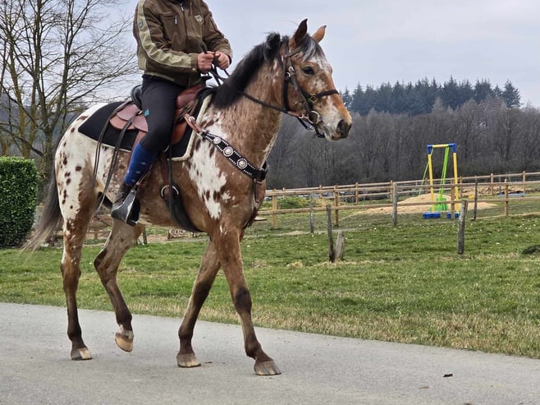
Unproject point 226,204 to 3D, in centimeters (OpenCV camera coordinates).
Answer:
(-35, 2, 630)

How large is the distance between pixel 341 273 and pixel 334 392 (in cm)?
1192

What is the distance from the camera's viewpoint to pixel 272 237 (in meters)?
30.7

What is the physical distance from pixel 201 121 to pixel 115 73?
1252 inches

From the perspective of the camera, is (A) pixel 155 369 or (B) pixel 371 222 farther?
(B) pixel 371 222

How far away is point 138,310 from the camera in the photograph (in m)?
10.8

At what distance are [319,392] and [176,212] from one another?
2.16 m

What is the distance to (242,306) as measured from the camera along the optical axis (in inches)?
242

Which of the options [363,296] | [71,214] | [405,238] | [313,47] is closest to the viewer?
[313,47]

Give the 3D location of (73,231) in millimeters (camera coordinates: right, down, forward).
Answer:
(-1914, 280, 7671)

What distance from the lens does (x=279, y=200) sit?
56059mm

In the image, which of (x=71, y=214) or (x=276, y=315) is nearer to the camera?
(x=71, y=214)

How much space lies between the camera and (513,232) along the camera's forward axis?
89.4 ft

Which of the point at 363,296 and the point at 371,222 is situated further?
the point at 371,222

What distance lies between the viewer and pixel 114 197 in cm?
734

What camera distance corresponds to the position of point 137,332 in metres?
8.54

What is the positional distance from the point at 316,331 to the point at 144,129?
2.98m

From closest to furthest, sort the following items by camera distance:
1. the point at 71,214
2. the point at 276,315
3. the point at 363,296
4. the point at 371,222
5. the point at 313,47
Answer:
the point at 313,47 < the point at 71,214 < the point at 276,315 < the point at 363,296 < the point at 371,222

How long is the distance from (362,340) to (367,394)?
2.35 meters

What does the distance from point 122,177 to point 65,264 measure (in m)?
1.11

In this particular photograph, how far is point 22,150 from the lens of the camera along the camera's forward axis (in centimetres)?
3685

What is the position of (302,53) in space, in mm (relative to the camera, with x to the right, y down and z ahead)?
(260, -1191, 6289)

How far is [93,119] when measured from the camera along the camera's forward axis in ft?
25.3
